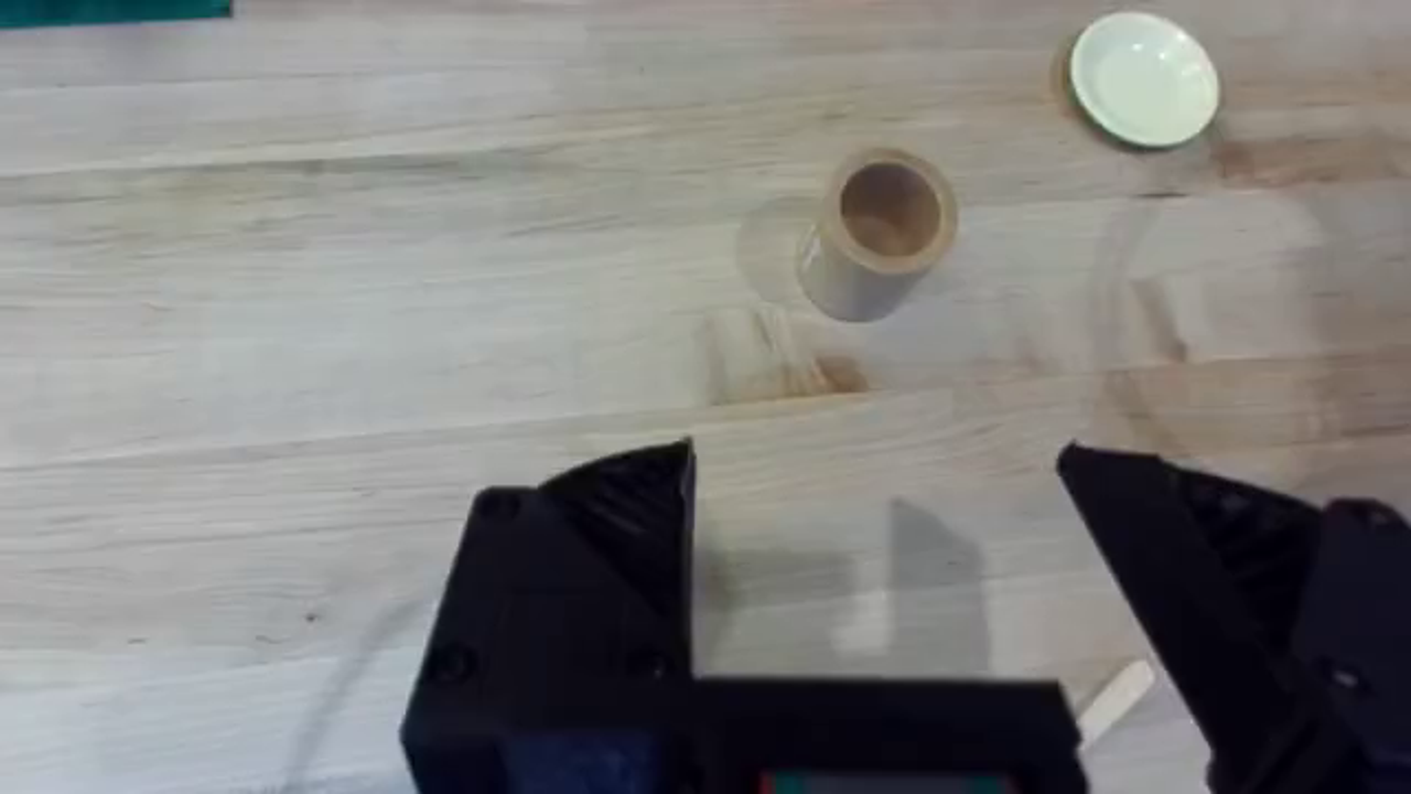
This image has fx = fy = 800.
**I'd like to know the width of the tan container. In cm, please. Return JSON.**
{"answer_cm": 5.2}

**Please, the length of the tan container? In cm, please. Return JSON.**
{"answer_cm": 7.7}

